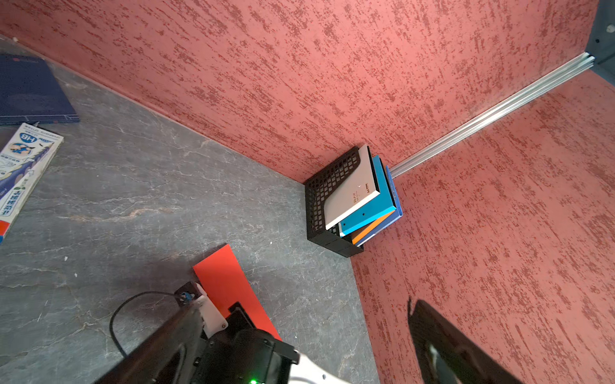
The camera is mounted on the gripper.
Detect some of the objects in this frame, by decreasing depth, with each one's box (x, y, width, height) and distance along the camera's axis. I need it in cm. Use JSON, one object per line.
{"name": "black plastic file holder", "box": [304, 147, 60, 110], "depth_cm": 88.4}
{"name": "orange book", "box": [351, 212, 42, 32], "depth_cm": 84.6}
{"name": "light blue folder", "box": [339, 156, 57, 80], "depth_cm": 72.1}
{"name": "white book", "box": [324, 145, 56, 85], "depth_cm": 70.3}

